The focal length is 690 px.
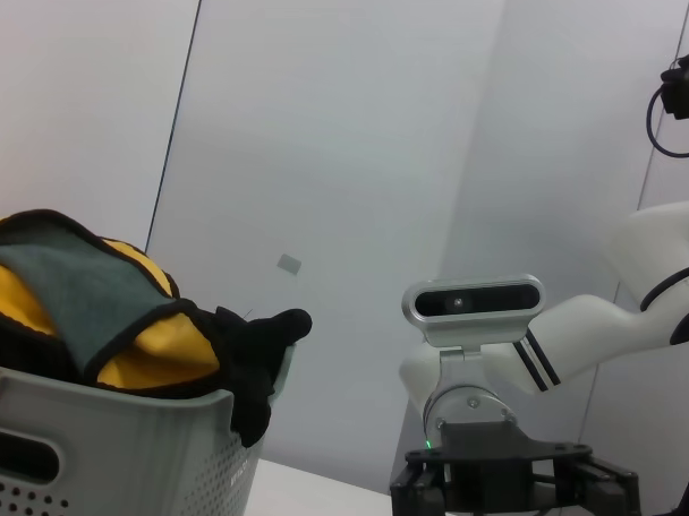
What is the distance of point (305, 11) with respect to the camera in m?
0.908

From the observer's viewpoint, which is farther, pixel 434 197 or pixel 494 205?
pixel 494 205

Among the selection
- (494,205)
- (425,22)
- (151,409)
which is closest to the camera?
(151,409)

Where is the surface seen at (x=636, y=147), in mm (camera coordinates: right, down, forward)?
(566, -215, 1365)

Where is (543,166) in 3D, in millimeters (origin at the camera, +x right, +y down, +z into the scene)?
(389, -179, 1367)

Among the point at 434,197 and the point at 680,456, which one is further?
the point at 680,456

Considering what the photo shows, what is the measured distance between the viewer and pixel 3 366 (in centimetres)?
43.7

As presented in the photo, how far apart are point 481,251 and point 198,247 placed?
650 mm

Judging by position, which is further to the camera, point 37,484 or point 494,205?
point 494,205

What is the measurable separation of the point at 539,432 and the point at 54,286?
48.46 inches

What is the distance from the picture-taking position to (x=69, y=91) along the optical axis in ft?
2.165

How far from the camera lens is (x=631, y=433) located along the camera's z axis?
4.816 feet

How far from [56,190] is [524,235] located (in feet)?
3.107

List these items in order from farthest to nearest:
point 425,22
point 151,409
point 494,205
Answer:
point 494,205 → point 425,22 → point 151,409

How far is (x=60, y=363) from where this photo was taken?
43.6 cm

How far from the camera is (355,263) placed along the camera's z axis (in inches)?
36.16

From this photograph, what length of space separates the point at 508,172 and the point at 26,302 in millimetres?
1072

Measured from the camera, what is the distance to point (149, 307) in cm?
48.0

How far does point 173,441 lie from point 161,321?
0.089m

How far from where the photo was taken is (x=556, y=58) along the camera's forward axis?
135.5 cm

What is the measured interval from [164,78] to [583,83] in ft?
2.813

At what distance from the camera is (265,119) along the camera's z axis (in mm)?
915

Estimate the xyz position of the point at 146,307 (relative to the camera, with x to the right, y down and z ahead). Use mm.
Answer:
(-138, 34, 479)
